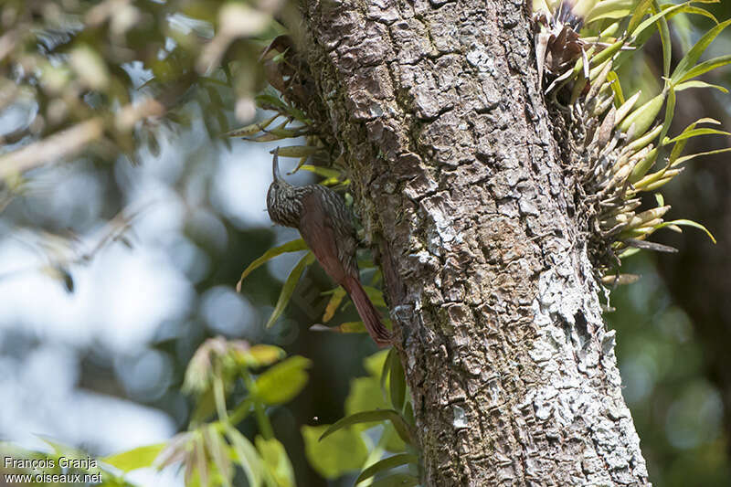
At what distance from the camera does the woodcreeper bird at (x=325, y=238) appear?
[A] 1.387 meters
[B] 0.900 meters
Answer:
[B] 0.900 meters
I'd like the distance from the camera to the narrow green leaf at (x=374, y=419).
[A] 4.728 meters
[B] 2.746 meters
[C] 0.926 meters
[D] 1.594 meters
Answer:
[C] 0.926 meters
